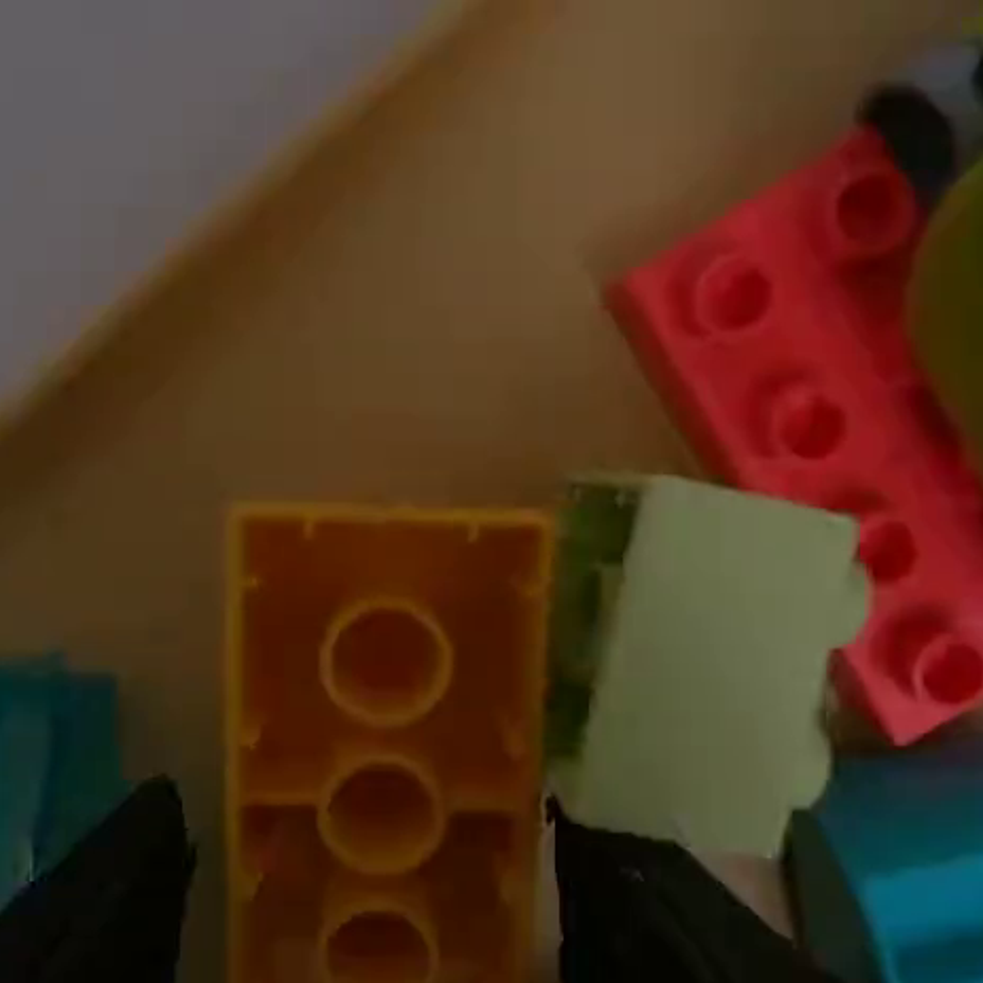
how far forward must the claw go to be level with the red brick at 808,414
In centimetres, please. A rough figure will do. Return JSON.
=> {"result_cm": 2}
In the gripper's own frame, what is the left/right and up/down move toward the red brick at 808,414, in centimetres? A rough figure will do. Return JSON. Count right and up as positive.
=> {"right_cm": 5, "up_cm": 4}
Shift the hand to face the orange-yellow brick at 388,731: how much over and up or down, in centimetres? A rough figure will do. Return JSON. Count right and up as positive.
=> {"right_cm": 0, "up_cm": 2}
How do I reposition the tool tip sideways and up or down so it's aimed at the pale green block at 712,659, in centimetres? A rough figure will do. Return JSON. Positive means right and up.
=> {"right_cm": 3, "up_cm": 3}
